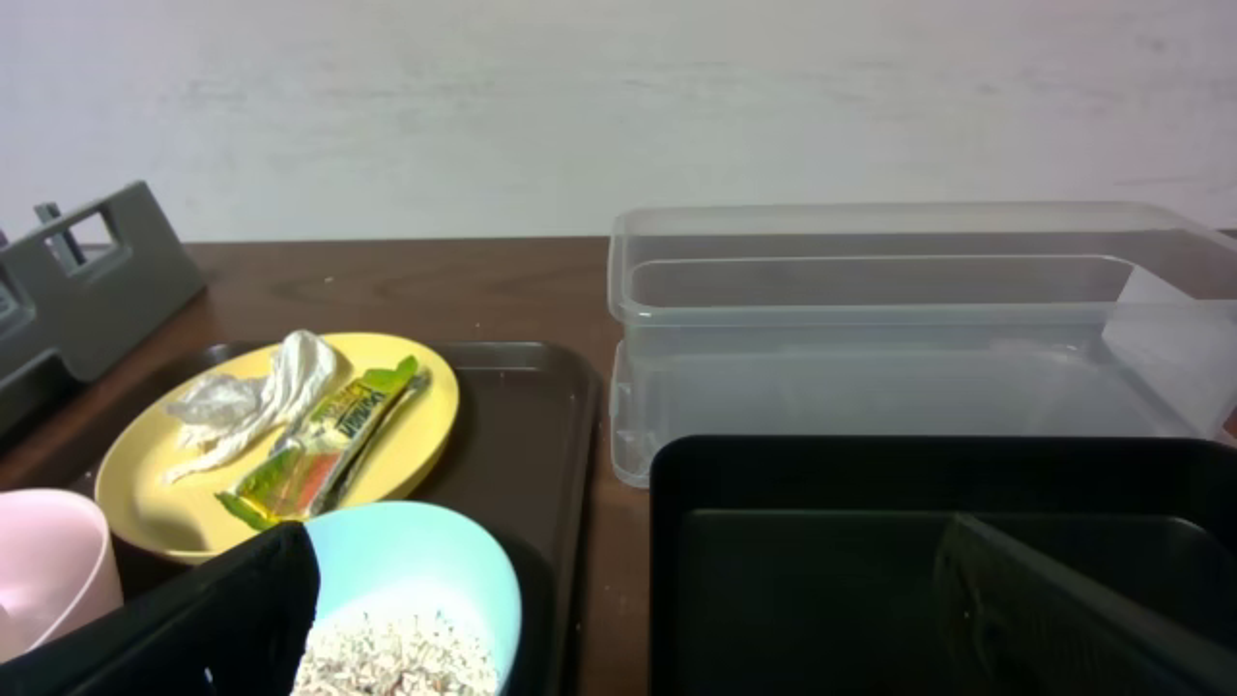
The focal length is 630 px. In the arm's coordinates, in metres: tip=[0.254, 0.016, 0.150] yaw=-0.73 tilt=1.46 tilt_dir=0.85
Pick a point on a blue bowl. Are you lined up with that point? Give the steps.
Blue bowl: pixel (428, 561)
Where the gripper would land if lowered vertically: below the picture
Gap right in the picture ≈ -0.084 m
Gap up in the picture ≈ 0.109 m
Picture right, in the arm's axes = (cos(yaw), sin(yaw)) = (cos(-0.73), sin(-0.73)) = (0.745, -0.667)
Picture up, in the arm's axes = (-sin(yaw), cos(yaw)) = (0.667, 0.745)
Move = gap right × picture right + gap up × picture up = -0.084 × (0.745, -0.667) + 0.109 × (0.667, 0.745) = (0.010, 0.137) m
Target = tip + move = (0.254, 0.016) + (0.010, 0.137) = (0.264, 0.153) m
Distance to move = √(0.010² + 0.137²) = 0.137 m
Lined up (within 0.02 m)? 0.137 ≥ 0.02, so no
